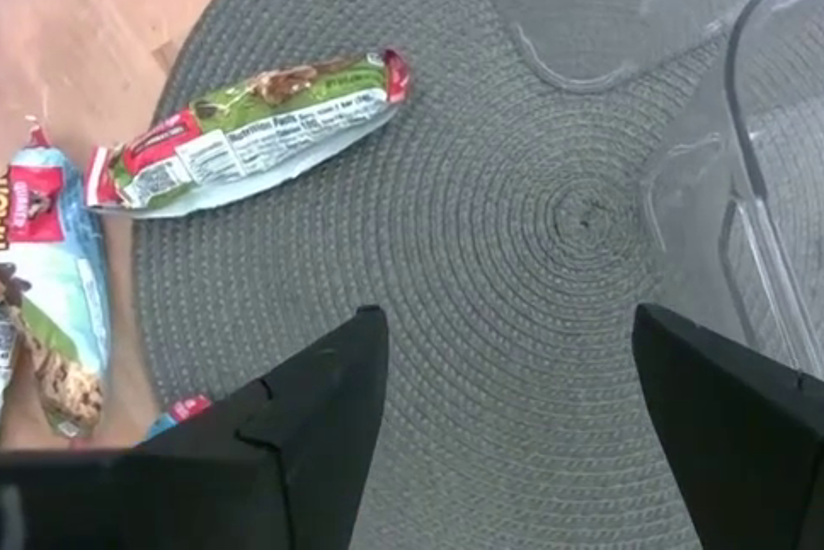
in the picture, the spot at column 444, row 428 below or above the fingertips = below
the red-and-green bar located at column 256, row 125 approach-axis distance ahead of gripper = 4.8 inches
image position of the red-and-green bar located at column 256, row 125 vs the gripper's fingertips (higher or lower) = higher
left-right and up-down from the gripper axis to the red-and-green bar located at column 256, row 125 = left by 3.8 inches, up by 0.9 inches
